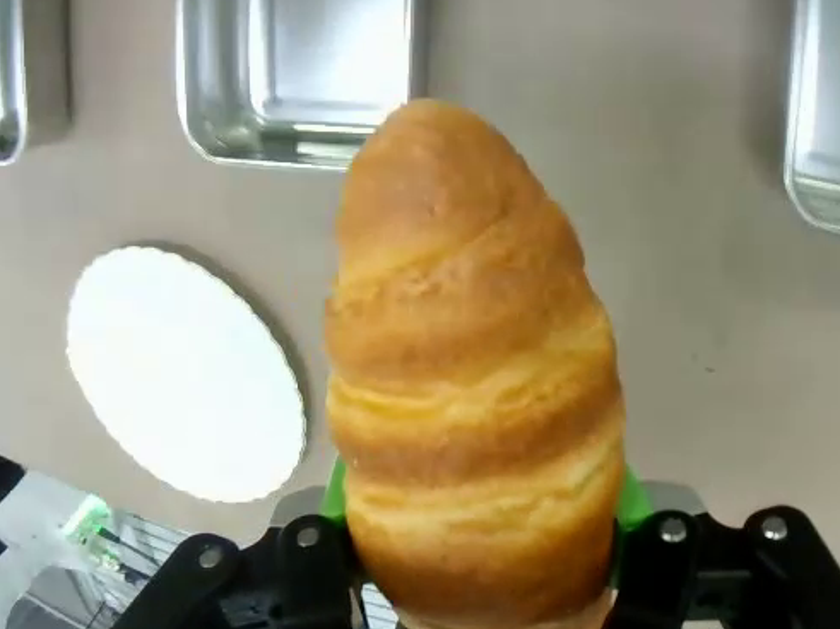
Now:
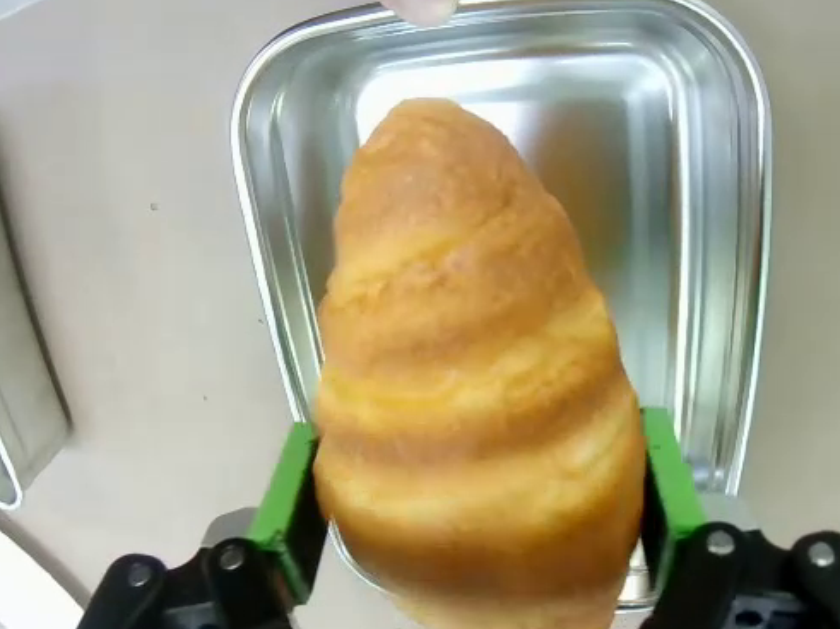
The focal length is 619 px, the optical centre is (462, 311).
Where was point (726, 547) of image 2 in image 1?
on the gripper
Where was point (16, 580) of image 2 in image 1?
[187, 356]
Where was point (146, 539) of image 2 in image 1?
hidden
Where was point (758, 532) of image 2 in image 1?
on the gripper
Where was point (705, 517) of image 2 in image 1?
on the gripper
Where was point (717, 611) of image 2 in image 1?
on the gripper
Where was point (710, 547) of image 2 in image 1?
on the gripper
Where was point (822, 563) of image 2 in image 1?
on the gripper
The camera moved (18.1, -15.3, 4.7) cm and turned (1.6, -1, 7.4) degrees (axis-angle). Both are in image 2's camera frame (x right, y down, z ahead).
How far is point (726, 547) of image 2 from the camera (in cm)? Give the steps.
Match in image 1: it moves with the camera, so can't triangulate
Estimated depth ≈ 9.3 cm
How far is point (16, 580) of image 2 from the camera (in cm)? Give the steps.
Match in image 1: (187, 356)
Lens distortion: too large to triangulate
Estimated depth ≈ 38.4 cm
